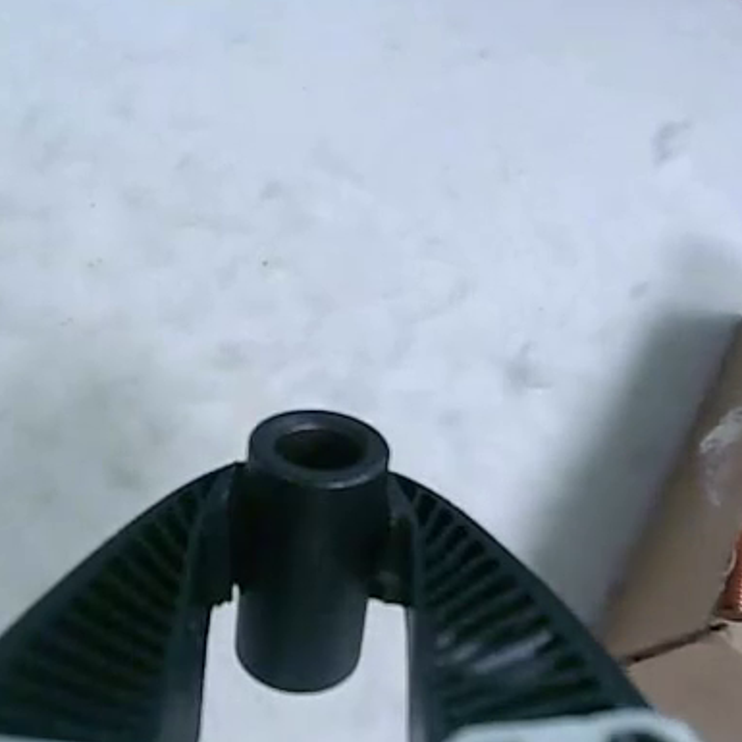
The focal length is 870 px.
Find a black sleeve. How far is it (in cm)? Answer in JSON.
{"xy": [307, 548], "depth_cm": 11.7}
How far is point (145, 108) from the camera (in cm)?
26.2
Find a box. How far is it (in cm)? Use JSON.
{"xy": [735, 482], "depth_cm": 20.0}
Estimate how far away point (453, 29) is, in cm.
32.0
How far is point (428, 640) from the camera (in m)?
0.095
